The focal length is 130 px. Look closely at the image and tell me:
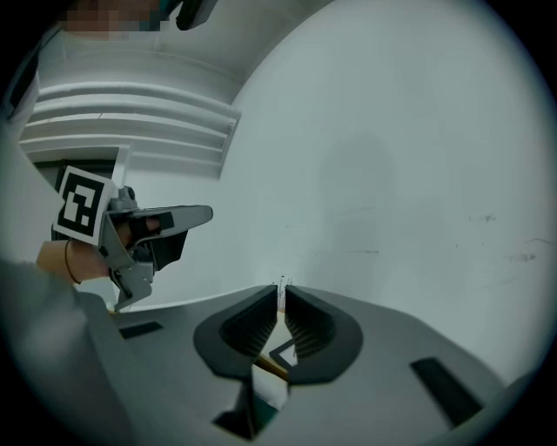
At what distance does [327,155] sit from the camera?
14.00 inches

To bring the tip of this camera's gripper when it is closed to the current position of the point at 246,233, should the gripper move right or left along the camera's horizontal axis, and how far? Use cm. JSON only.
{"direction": "left", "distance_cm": 18.2}

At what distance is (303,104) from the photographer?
41.3 cm

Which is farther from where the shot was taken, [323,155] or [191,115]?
[191,115]

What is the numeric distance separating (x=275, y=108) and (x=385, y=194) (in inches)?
25.38

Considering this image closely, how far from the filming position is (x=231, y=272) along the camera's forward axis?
91.4 centimetres

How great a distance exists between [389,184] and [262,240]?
1.734 ft

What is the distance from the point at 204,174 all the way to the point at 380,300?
1429 millimetres

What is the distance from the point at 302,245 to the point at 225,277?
86.3cm

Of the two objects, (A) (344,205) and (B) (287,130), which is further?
(B) (287,130)

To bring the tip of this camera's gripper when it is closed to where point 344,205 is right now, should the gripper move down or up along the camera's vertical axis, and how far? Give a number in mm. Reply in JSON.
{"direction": "up", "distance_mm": 93}

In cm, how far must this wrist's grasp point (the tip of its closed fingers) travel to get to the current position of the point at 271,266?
47.9

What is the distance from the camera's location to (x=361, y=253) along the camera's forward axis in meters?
0.286

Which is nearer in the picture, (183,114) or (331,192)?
(331,192)

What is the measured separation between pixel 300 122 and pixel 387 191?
39.6 cm

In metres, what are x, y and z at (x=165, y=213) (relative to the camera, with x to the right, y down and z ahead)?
(-0.134, -0.007, 0.125)

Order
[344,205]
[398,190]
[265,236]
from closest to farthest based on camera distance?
[398,190] < [344,205] < [265,236]

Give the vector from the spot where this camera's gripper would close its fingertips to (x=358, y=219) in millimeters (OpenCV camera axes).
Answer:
(199, -56, 188)

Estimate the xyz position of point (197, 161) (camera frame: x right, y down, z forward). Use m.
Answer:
(-0.775, -0.553, 1.060)

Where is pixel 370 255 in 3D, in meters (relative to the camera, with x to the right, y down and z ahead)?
(0.214, 0.084, 0.269)

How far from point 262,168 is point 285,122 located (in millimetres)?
240

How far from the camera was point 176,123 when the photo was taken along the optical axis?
0.789 metres

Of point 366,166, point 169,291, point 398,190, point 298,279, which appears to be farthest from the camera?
point 169,291

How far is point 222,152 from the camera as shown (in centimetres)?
116.1

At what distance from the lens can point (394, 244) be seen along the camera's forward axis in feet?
0.745

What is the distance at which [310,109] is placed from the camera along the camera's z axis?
0.391 m

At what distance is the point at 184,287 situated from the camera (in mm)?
871
